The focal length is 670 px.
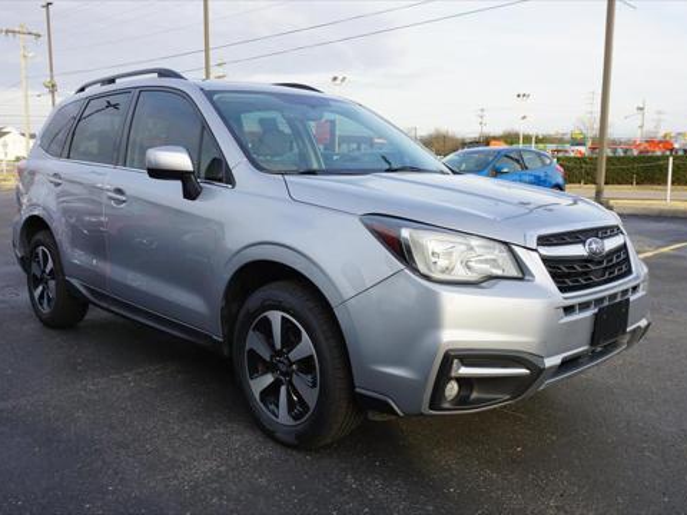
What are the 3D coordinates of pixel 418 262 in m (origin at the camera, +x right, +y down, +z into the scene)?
(0.29, 0.02, 2.60)

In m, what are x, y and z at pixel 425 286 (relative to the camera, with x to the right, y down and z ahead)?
(0.31, 0.11, 2.54)

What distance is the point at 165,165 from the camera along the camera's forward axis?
326cm

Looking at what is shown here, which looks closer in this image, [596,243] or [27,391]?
[596,243]

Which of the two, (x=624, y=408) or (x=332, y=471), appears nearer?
(x=332, y=471)

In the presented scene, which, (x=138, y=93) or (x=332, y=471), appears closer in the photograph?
(x=332, y=471)

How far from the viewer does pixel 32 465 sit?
294cm

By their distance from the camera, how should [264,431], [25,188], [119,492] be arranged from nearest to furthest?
[119,492]
[264,431]
[25,188]

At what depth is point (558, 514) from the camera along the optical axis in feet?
8.46

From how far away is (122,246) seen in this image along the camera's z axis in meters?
4.04

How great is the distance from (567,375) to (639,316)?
687mm

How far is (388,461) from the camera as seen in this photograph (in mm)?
3013

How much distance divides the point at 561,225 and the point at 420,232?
68 cm

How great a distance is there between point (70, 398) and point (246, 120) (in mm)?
1846

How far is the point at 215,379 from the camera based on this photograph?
409 centimetres

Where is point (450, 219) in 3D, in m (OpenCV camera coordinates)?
(0.43, -0.15, 2.69)

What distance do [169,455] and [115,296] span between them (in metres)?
1.47

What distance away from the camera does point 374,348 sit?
2.66 meters

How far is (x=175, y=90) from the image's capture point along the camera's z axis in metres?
3.90

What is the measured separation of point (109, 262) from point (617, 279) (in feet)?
9.69

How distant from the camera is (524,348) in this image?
2.59 meters

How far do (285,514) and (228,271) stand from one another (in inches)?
47.7

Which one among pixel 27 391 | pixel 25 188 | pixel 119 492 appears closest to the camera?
pixel 119 492
